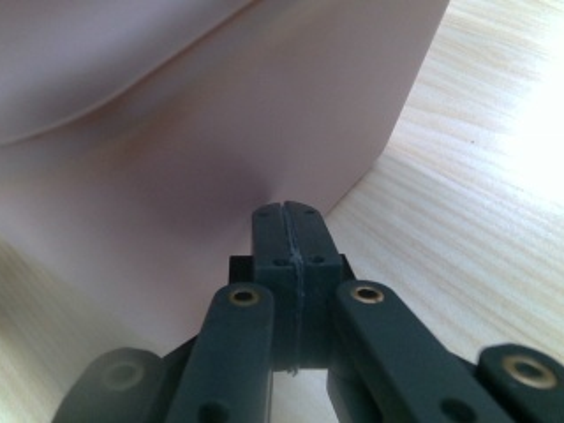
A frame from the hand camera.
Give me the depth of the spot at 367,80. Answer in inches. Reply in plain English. About 4.2 in from the camera.
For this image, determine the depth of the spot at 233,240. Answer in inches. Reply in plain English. That's 4.1 in.
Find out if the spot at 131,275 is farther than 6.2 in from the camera No.
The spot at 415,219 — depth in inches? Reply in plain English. Looks like 7.2 in.
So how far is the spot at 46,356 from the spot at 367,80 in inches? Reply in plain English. Straight line: 6.1 in.
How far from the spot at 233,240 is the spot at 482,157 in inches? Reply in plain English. Approximately 6.1 in.
